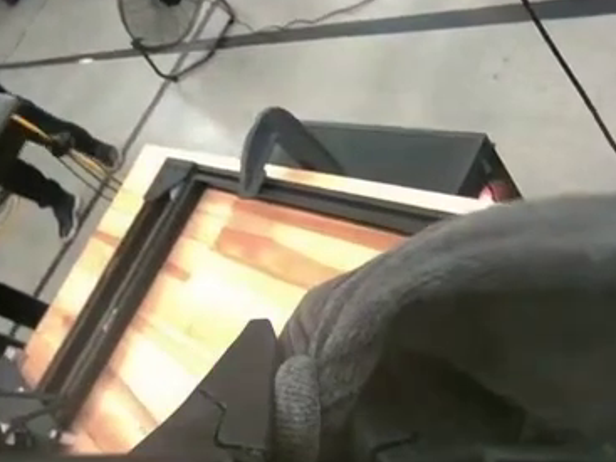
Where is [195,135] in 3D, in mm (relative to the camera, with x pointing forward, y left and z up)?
(2493, 526, 442)

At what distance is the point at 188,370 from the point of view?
1.641 ft

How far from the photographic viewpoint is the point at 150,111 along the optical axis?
286.5 centimetres

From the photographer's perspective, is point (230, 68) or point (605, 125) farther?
point (230, 68)

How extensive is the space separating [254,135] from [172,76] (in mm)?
2584

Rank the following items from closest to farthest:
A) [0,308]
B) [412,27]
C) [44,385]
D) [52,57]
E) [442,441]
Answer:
[442,441] → [44,385] → [0,308] → [412,27] → [52,57]

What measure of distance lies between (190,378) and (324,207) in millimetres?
200

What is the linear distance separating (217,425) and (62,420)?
22.67 inches

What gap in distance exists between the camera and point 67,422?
0.551 m

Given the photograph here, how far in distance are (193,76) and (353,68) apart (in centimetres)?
103.7

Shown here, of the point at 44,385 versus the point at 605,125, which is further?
the point at 605,125

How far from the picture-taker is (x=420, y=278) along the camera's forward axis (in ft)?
0.287

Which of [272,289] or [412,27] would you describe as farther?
[412,27]

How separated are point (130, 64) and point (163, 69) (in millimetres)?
437

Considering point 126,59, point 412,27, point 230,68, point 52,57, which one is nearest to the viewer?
point 412,27

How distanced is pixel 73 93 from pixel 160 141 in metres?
1.439

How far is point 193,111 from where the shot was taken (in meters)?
2.609

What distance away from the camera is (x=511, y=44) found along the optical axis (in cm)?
173.3

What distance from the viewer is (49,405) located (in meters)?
0.553

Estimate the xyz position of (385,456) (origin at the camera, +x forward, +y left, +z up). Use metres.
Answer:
(0.063, -0.009, -0.026)

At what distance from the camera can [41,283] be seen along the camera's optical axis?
2575mm

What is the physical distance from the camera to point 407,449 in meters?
0.061

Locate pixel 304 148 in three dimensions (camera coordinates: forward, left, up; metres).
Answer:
(0.575, 0.006, 0.085)
